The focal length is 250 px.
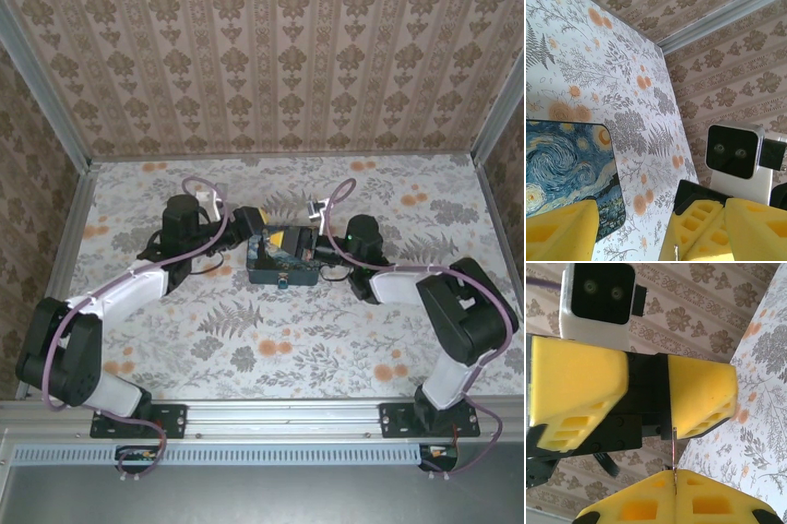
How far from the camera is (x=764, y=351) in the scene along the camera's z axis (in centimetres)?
46.5

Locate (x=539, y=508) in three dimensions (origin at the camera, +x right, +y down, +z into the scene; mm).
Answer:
(-349, 344, 761)

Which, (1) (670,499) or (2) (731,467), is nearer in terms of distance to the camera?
(1) (670,499)

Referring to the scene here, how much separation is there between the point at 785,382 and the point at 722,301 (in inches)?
14.82

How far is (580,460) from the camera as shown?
2.416 feet

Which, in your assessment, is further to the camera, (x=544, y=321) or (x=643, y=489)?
(x=544, y=321)

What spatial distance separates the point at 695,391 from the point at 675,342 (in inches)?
21.91

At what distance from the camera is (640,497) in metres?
0.07

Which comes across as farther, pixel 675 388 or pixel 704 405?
pixel 675 388

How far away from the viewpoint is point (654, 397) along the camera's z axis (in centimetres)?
18.1

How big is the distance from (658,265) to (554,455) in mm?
624

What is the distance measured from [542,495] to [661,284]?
27.39 inches

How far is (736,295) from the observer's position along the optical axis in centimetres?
65.8

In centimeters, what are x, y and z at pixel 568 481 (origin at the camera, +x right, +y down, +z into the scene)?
(-26.0, 26.0, 74.8)

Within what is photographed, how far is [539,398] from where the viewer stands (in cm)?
8.8

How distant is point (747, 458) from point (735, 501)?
0.35 meters

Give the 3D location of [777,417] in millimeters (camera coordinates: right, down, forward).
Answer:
(179, 36, 352)

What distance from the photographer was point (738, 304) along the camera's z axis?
0.66 meters

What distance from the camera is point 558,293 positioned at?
632 mm

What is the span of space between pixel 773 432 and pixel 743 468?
7.8 centimetres

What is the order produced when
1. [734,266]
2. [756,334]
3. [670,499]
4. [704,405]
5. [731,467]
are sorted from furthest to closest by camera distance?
[734,266] > [756,334] > [731,467] > [704,405] > [670,499]

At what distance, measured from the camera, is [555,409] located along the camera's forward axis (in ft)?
0.29

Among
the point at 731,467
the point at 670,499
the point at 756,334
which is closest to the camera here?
the point at 670,499
